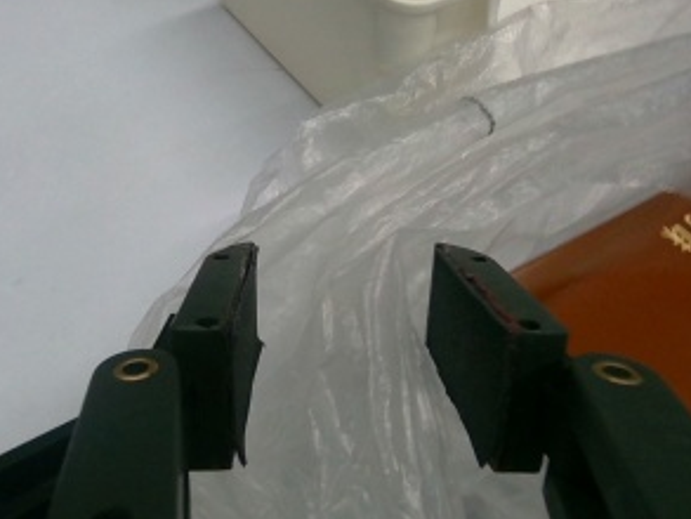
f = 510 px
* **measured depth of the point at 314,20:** 0.20 m
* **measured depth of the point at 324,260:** 0.18 m
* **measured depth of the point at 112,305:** 0.18 m
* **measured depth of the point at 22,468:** 0.06 m
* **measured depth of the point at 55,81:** 0.24 m
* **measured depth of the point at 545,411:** 0.08 m
